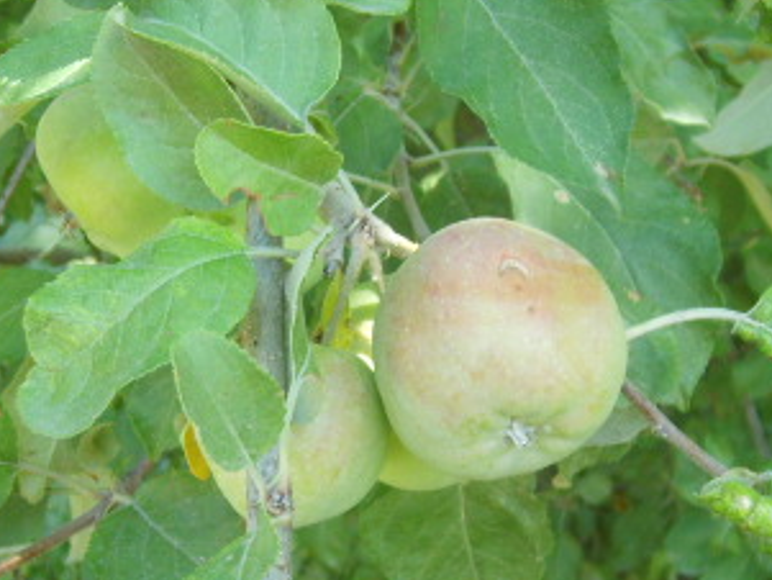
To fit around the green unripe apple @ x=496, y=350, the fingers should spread 2.4 in.
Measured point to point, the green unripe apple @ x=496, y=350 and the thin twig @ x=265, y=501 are 2.6 in apart.
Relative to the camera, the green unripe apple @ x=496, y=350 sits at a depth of 21.0 in.
